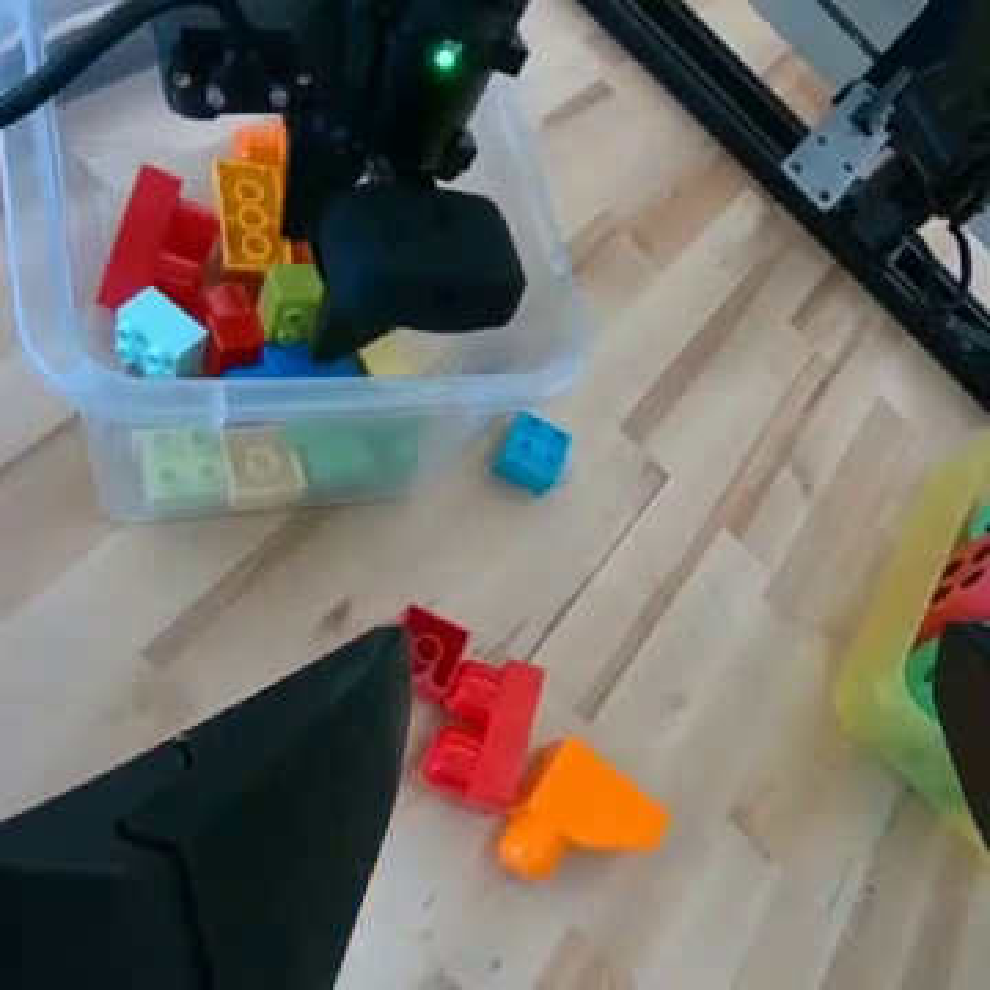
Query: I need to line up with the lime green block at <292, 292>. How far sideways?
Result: left 14.6 cm
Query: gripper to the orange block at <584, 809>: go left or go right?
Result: left
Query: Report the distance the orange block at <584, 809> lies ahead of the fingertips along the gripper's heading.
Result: 22.8 cm
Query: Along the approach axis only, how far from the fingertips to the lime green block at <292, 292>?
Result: 29.9 cm
